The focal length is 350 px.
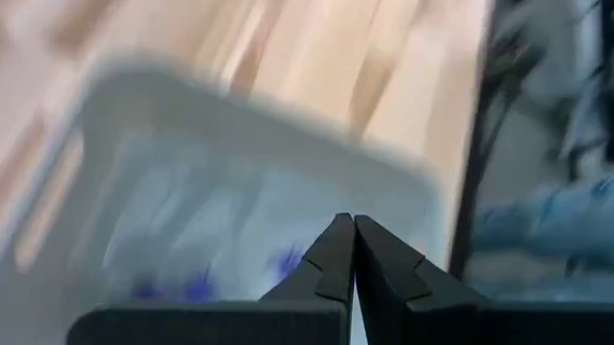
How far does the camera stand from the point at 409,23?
347 mm

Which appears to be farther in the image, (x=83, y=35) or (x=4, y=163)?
(x=83, y=35)

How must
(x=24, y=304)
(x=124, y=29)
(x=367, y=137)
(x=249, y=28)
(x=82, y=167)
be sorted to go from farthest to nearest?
(x=367, y=137), (x=249, y=28), (x=124, y=29), (x=82, y=167), (x=24, y=304)

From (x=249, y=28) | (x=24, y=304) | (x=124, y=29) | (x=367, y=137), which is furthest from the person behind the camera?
(x=367, y=137)

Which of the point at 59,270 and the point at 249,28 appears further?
the point at 249,28

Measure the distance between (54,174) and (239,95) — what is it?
123 mm

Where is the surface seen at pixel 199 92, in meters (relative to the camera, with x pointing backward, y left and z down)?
(-0.247, 0.075, -0.056)

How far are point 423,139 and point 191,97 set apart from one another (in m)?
0.205

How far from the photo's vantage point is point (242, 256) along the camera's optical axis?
0.772 feet

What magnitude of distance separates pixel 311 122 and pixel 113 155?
0.139 m

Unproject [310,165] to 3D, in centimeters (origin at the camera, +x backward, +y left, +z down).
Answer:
(-27.0, -0.3, -0.5)

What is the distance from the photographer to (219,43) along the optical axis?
261 mm

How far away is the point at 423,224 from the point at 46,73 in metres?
0.291

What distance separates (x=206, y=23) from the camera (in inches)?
10.24

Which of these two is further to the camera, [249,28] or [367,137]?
[367,137]

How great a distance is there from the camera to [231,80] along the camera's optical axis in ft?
0.849

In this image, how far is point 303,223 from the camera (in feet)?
0.846

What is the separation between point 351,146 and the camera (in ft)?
0.946

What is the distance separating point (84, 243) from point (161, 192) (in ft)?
0.160

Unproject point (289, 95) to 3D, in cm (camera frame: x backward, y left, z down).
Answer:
(-27.6, 1.3, -6.1)

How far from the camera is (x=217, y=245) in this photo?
0.756 ft

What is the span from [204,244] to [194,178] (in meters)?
0.043

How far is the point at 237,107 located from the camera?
256 mm
